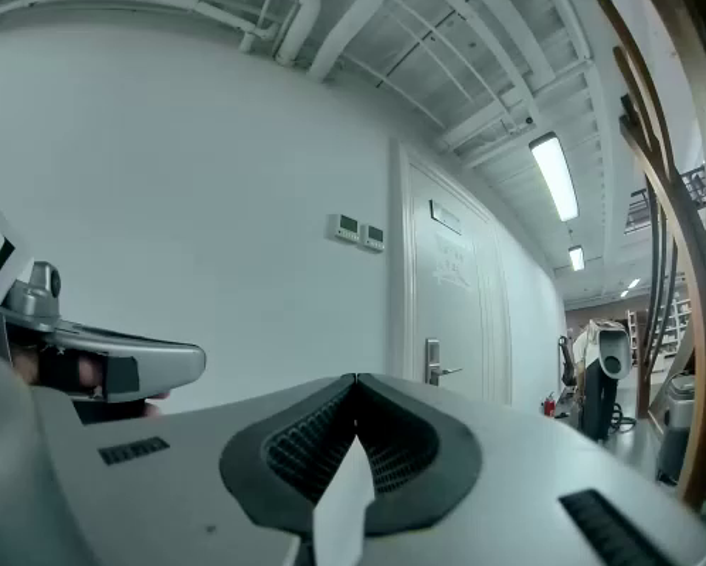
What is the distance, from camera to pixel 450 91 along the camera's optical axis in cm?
102.1

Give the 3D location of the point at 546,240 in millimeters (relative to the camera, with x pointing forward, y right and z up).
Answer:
(2728, 3149, 637)

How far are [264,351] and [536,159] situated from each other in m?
1.91

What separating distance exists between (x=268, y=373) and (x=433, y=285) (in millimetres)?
751

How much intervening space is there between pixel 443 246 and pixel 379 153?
56.3 centimetres

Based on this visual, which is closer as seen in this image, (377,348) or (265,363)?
(265,363)

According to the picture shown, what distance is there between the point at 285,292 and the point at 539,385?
291.2 cm

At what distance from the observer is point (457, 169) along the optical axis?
4.684 feet

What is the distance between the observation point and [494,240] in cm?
153.1

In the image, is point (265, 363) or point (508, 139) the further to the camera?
point (508, 139)

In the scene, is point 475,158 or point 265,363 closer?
point 265,363

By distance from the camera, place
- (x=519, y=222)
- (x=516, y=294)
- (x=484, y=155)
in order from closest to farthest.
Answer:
1. (x=484, y=155)
2. (x=516, y=294)
3. (x=519, y=222)

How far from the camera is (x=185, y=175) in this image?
0.44m

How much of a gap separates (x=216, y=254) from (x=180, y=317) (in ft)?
0.55

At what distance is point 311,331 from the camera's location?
22.89 inches

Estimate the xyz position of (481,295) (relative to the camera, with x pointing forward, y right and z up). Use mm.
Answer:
(1221, 798, -89)

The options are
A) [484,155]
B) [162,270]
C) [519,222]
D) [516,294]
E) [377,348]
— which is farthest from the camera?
[519,222]

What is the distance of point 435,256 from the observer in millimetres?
994

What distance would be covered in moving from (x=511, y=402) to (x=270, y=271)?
188.3 cm

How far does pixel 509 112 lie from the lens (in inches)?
33.93

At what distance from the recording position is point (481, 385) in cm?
108.5

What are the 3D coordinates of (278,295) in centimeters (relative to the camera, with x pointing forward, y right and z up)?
(54.7, -19.5, -3.5)

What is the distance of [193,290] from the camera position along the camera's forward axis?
43.0 centimetres
